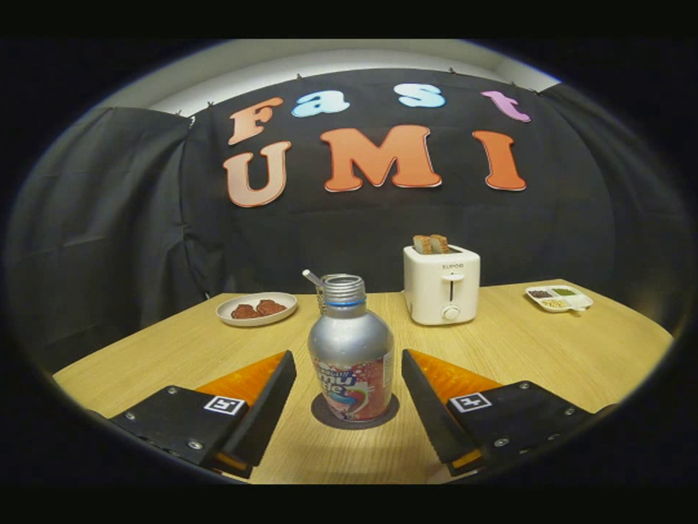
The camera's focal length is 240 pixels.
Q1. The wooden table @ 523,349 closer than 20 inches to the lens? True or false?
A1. true

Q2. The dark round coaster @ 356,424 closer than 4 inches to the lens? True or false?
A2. false

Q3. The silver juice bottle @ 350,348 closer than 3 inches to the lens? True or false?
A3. false

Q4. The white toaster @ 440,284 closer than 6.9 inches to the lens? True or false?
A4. false

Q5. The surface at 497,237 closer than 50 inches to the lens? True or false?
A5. true

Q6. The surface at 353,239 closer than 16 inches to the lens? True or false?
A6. false

